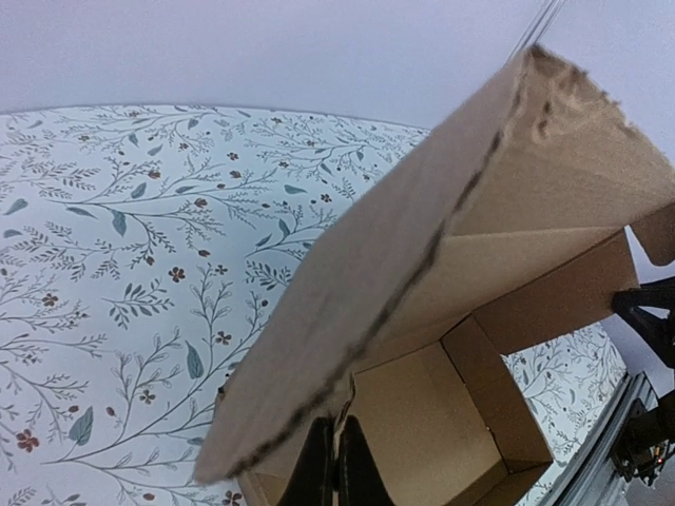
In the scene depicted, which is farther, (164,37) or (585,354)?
(585,354)

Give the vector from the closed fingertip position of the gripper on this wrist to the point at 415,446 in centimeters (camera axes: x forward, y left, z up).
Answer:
(20.3, -7.5, -13.2)

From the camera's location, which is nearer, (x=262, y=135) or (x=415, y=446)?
(x=415, y=446)

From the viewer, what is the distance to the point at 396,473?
10.72 inches

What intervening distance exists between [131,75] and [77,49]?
9.6 centimetres

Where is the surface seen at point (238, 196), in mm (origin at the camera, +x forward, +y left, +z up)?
(427, 117, 63)

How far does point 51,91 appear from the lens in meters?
0.379

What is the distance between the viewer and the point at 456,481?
284mm

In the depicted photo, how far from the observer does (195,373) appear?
0.272m

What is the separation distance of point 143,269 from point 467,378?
351 millimetres

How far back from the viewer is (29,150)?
1.097 ft

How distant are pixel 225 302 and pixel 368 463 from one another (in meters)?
0.282

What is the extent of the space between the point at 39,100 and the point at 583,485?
3.061ft

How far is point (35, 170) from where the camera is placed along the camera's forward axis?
1.060ft

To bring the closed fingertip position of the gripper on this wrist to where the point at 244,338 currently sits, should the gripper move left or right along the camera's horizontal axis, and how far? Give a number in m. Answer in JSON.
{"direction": "left", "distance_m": 0.082}

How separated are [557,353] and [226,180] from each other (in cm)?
54.5

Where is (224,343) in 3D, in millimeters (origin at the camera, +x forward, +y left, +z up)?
(301, 97, -84)

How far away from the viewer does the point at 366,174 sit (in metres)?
0.572

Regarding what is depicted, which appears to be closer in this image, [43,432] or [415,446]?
[43,432]

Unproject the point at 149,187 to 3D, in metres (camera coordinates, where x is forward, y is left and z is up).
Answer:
(0.381, 0.217, 0.071)

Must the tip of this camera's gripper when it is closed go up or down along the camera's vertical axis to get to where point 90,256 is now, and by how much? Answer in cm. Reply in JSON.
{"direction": "up", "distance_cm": 4.4}

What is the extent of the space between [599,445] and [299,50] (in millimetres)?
781

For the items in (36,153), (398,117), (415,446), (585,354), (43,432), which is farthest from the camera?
(398,117)

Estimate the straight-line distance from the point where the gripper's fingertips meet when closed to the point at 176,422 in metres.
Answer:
0.209

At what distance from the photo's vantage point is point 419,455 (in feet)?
0.953

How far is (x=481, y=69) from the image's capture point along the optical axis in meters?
0.729

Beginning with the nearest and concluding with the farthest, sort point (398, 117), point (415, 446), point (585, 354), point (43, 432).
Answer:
point (43, 432) < point (415, 446) < point (585, 354) < point (398, 117)
